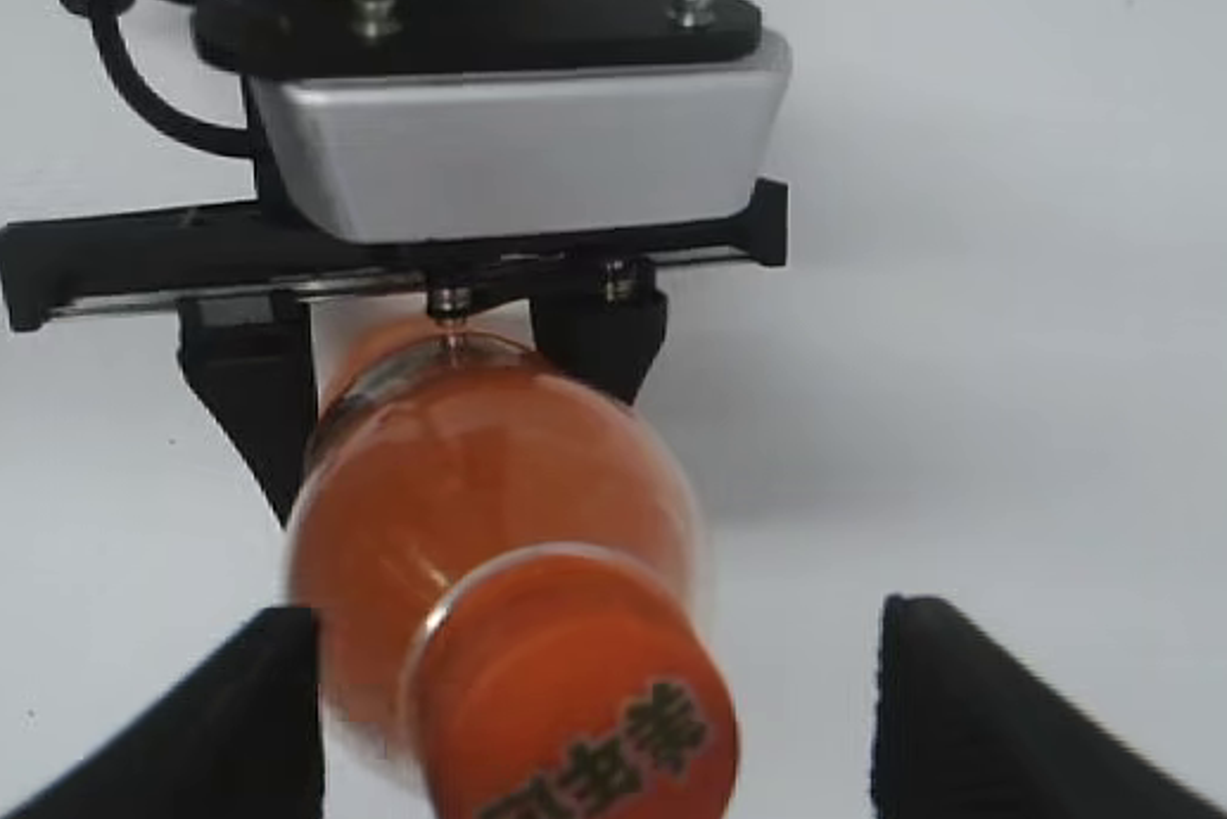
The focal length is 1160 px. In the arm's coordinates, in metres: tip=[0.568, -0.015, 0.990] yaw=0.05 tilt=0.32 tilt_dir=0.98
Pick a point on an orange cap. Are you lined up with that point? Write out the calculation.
Orange cap: at (575, 718)
Where the gripper would land: (609, 696)
Gap right in the picture ≈ -0.006 m
Gap up in the picture ≈ 0.003 m
Picture right, in the arm's axes = (cos(yaw), sin(yaw)) = (cos(0.05), sin(0.05)) = (0.999, 0.050)
Picture up, in the arm's axes = (-sin(yaw), cos(yaw)) = (-0.050, 0.999)
Move = gap right × picture right + gap up × picture up = -0.006 × (0.999, 0.050) + 0.003 × (-0.050, 0.999) = (-0.006, 0.003) m
Goal = tip + move = (0.568, -0.015) + (-0.006, 0.003) = (0.562, -0.012) m
Distance to move = √((-0.006)² + 0.003²) = 0.007 m
Lined up (within 0.02 m)? 0.007 < 0.02, so yes
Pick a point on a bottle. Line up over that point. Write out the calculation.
Bottle: at (497, 559)
Where the gripper would land: (609, 696)
Gap right in the picture ≈ -0.010 m
Gap up in the picture ≈ 0.014 m
Picture right, in the arm's axes = (cos(yaw), sin(yaw)) = (cos(0.05), sin(0.05)) = (0.999, 0.050)
Picture up, in the arm's axes = (-sin(yaw), cos(yaw)) = (-0.050, 0.999)
Move = gap right × picture right + gap up × picture up = -0.010 × (0.999, 0.050) + 0.014 × (-0.050, 0.999) = (-0.011, 0.013) m
Goal = tip + move = (0.568, -0.015) + (-0.011, 0.013) = (0.557, -0.002) m
Distance to move = √((-0.011)² + 0.013²) = 0.017 m
Already lined up (within 0.02 m)? 0.017 < 0.02, so yes
